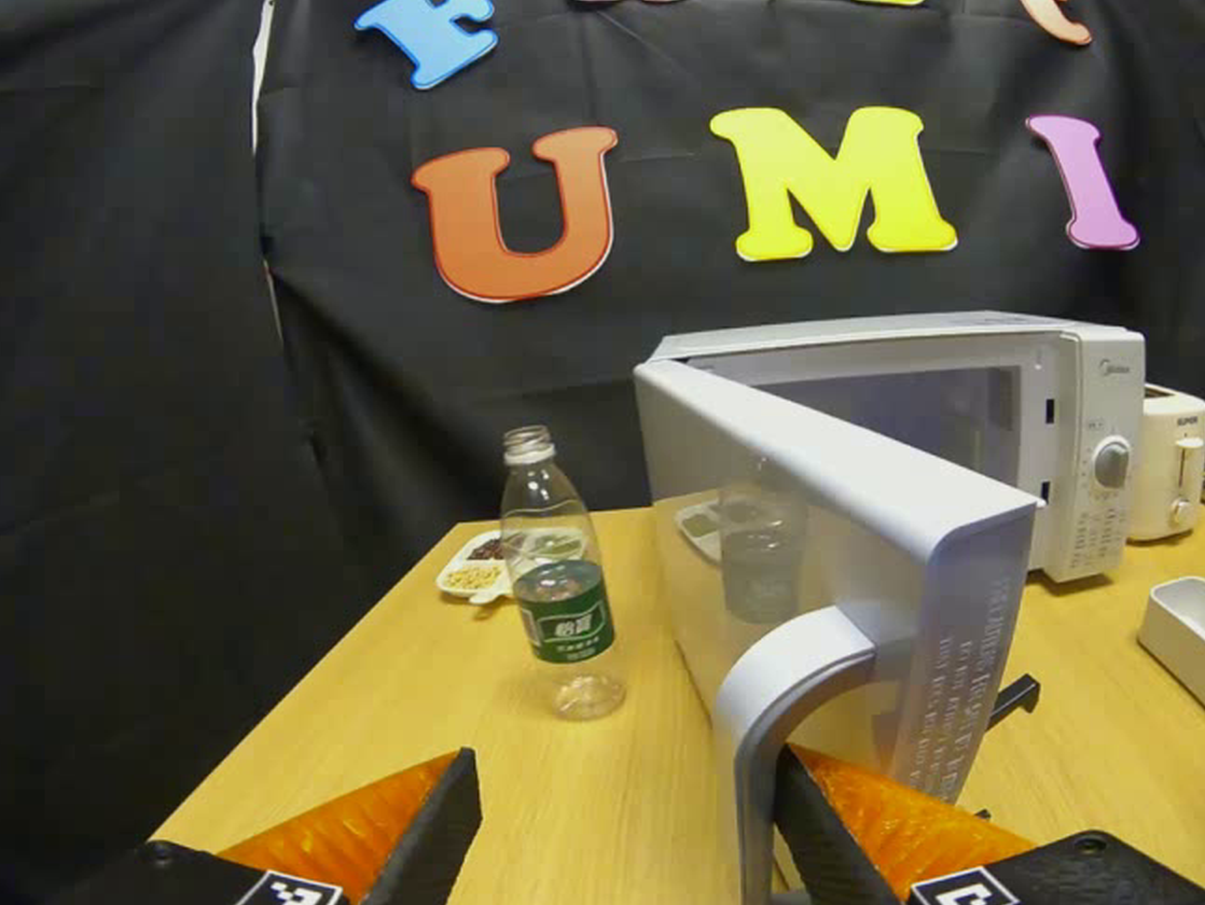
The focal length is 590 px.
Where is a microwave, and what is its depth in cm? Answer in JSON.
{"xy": [1002, 390], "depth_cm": 41.5}
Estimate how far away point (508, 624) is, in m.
0.525
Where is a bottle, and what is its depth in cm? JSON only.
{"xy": [545, 521], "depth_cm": 34.9}
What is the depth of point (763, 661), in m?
0.133
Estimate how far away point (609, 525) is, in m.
0.736
